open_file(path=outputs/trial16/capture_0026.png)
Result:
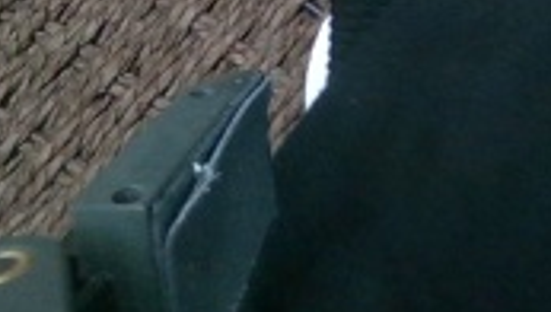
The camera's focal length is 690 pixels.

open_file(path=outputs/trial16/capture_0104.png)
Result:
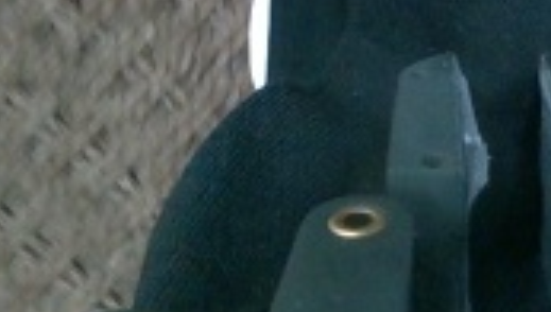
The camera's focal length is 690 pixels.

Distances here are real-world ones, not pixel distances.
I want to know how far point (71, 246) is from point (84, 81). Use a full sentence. The real-world distance between point (71, 246) and point (84, 81) is approximately 4.3 centimeters.
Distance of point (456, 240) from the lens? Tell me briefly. Point (456, 240) lies at roughly 7.6 centimeters from the camera.
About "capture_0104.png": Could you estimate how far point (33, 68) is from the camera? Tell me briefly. Point (33, 68) appears at a camera distance of 19.6 centimeters.
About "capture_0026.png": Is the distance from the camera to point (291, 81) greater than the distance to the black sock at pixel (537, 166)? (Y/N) Y
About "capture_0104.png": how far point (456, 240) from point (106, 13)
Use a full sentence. A straight line from point (456, 240) to point (106, 13) would be 14.3 centimeters long.
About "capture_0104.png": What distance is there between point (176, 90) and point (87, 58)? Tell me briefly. Point (176, 90) and point (87, 58) sit about 2.4 centimeters from each other.
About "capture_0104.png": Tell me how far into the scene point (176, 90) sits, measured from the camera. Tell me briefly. The picture puts point (176, 90) at a depth of 19.5 centimeters.
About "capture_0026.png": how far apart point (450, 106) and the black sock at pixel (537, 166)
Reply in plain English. Straight-line distance, point (450, 106) to the black sock at pixel (537, 166): 2.5 centimeters.
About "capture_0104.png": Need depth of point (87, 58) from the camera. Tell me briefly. Looking through the camera, point (87, 58) is about 19.5 centimeters away.
